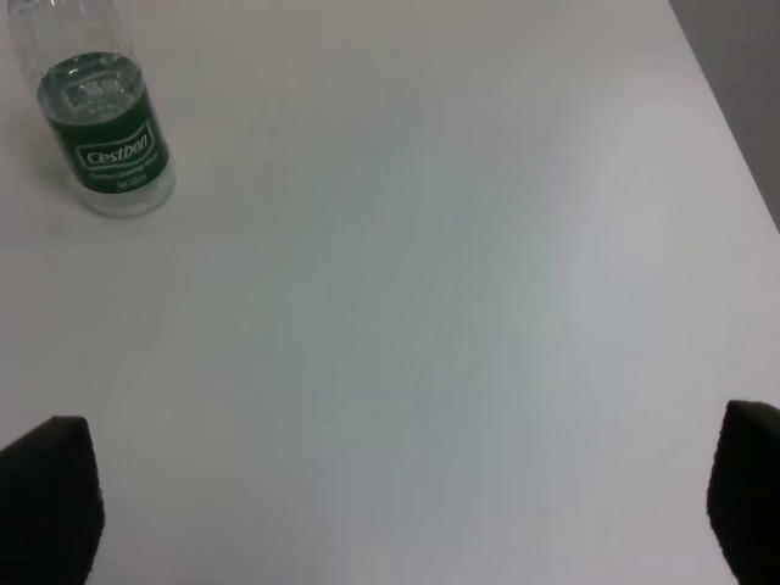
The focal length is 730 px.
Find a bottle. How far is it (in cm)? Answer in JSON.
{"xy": [71, 43], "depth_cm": 32.9}
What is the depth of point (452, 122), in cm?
48.6
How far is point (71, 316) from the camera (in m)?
0.385
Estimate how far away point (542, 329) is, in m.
0.385
